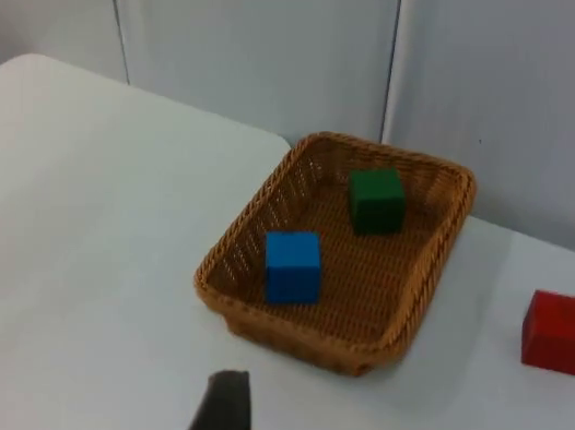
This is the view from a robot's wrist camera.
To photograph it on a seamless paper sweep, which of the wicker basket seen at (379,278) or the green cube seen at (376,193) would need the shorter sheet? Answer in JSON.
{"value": "the green cube"}
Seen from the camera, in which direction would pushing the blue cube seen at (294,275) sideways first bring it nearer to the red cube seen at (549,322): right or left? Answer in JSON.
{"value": "right"}
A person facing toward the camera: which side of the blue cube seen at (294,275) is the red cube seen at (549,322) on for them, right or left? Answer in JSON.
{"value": "left"}
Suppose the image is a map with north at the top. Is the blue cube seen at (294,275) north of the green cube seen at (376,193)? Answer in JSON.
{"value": "no"}
